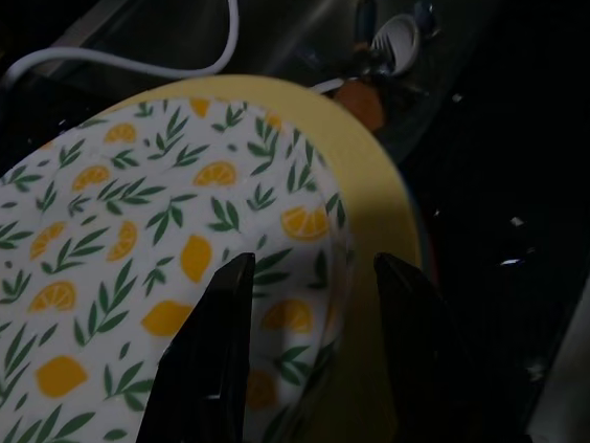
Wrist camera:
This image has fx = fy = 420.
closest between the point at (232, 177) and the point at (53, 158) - the point at (232, 177)
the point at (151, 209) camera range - 168 millimeters
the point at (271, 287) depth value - 129 millimeters
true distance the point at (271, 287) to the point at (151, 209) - 70 millimeters
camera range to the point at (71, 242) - 171 millimeters
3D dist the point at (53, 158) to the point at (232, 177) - 103 millimeters
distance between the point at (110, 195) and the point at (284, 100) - 88 millimeters
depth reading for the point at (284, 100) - 169 millimeters
